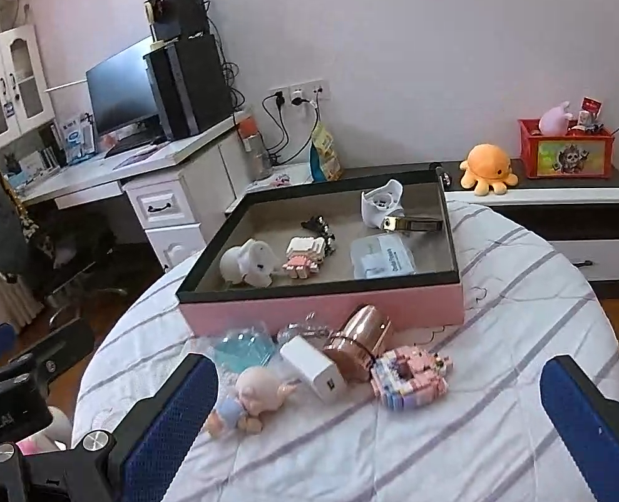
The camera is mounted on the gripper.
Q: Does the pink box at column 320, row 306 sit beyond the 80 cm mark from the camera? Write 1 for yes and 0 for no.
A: 0
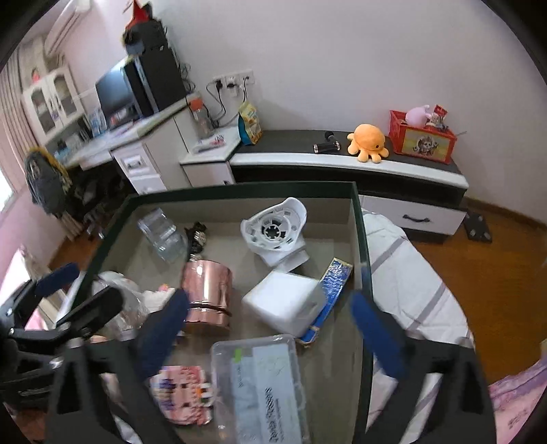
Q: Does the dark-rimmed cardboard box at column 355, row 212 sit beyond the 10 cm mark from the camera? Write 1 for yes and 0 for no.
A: 1
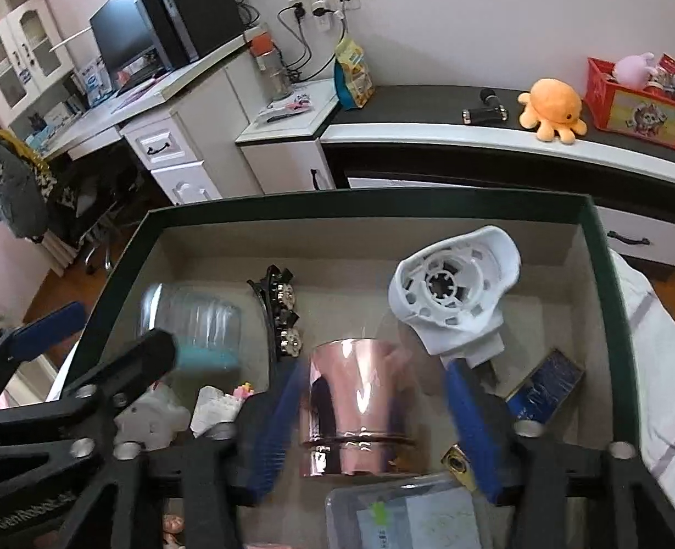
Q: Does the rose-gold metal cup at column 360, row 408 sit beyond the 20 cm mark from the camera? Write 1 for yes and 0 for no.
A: 0
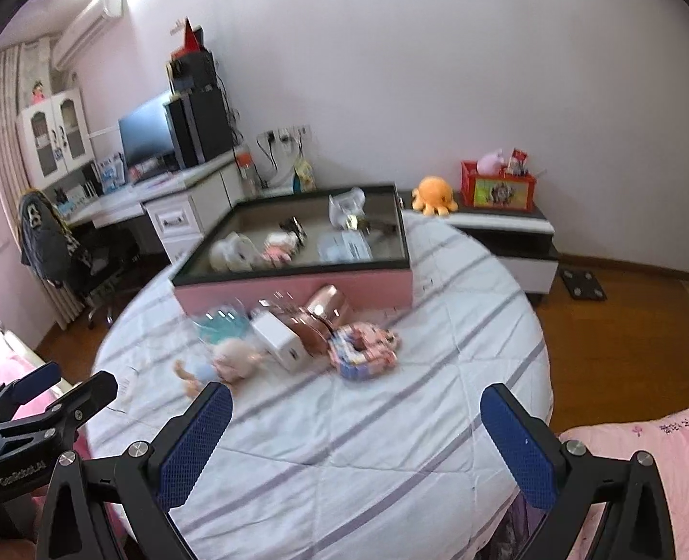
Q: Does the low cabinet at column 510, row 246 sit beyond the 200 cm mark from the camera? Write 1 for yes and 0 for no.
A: 0
